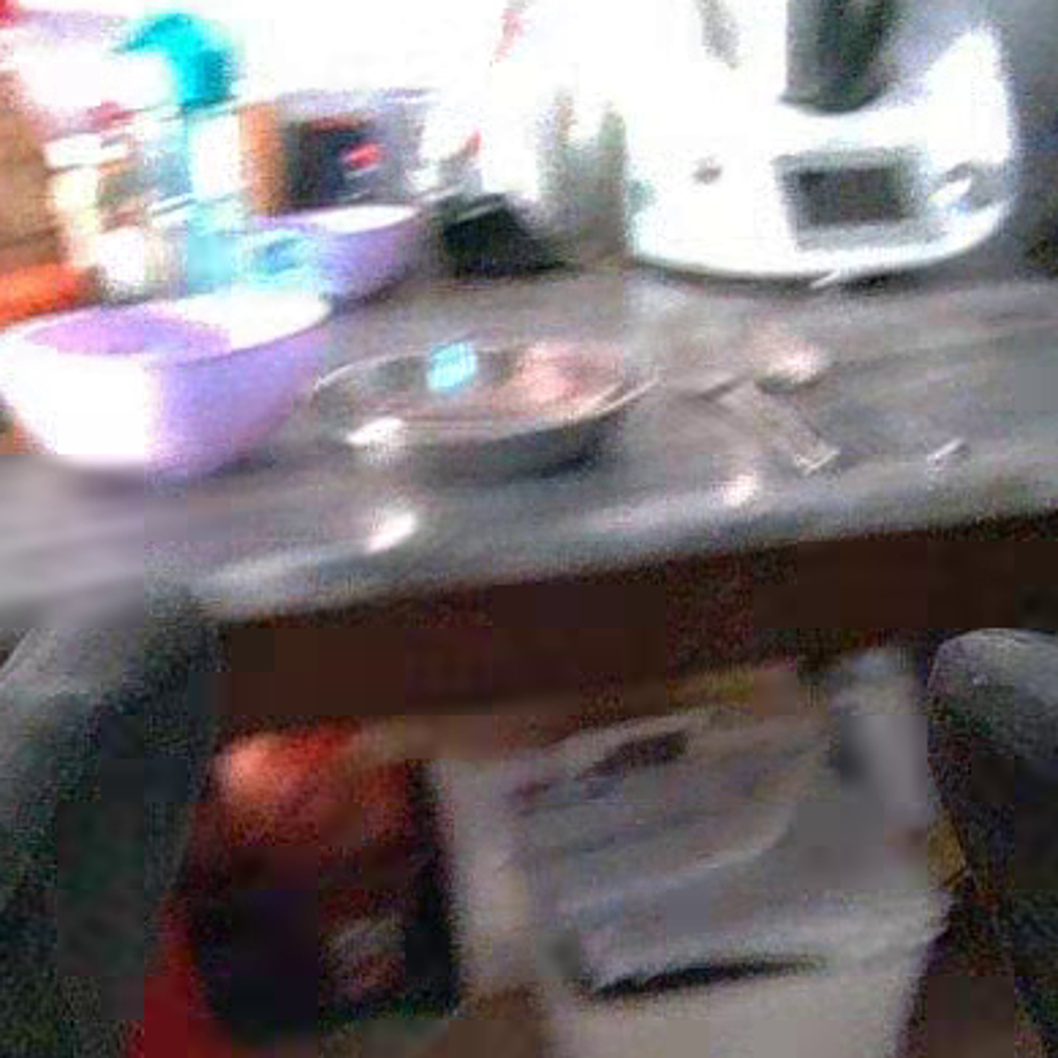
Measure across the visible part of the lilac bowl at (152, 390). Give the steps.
Physical span ≈ 13.6 cm
Edges: (9, 408), (317, 371)
Apparent span = √((317 − 9)² + (408 − 371)²) = 310 px
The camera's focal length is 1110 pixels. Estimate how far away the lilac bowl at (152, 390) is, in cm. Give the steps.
Distance = focal length × physical span ÷ apparent span = 1110 × 13.6 ÷ 310 = 48.7 cm
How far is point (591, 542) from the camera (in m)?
0.43
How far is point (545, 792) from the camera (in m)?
1.02
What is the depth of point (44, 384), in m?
0.46
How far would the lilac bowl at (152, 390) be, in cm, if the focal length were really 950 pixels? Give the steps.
Distance = focal length × physical span ÷ apparent span = 950 × 13.6 ÷ 310 = 41.7 cm
